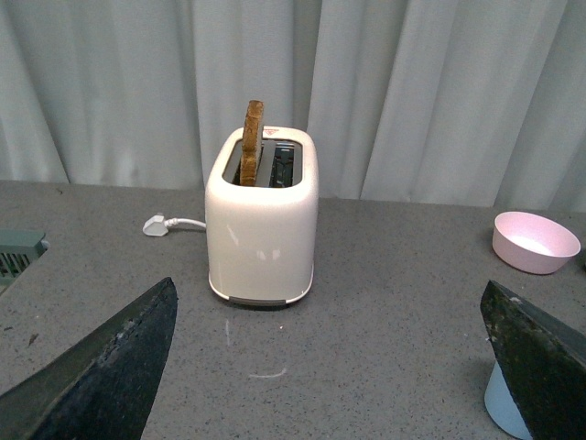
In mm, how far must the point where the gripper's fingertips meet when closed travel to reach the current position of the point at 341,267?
446

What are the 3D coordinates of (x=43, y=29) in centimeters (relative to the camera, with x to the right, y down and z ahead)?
(-39.7, -31.2, 57.8)

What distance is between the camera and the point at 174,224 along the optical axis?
0.578 meters

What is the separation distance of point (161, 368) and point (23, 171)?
787 millimetres

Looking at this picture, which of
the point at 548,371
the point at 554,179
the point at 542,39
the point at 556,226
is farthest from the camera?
the point at 554,179

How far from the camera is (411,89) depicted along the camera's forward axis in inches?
23.45

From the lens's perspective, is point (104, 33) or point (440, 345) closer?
point (440, 345)

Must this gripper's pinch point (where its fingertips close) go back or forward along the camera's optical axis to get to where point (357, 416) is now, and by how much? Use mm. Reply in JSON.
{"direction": "forward", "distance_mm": 254}

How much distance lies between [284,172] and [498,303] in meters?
0.397

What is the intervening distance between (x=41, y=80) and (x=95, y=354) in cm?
73.2

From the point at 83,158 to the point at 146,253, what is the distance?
0.291 metres

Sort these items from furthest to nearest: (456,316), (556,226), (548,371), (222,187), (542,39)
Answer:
(556,226) > (542,39) > (456,316) > (222,187) > (548,371)

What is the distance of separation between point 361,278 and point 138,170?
18.56 inches

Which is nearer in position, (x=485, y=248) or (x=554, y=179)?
(x=485, y=248)

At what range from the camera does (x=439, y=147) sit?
0.660 m

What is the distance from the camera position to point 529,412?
0.272 ft

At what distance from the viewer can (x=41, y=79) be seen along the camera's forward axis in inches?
24.43

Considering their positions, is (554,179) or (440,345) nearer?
(440,345)

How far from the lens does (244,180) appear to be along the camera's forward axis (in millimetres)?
398

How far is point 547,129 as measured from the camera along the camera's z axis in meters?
0.641

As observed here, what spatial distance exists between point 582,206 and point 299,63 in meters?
0.622

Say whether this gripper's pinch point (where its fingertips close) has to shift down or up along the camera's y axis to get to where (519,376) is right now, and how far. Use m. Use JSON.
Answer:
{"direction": "down", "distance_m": 0.017}

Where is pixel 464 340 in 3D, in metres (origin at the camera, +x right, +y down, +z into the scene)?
(0.209, 0.139, 0.440)

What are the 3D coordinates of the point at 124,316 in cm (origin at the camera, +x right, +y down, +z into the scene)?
(-3.7, 2.0, 7.9)

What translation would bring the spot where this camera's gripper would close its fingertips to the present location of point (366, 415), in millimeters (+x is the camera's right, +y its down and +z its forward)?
(62, 168, 254)

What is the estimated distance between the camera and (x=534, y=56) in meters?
0.570

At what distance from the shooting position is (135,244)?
563 mm
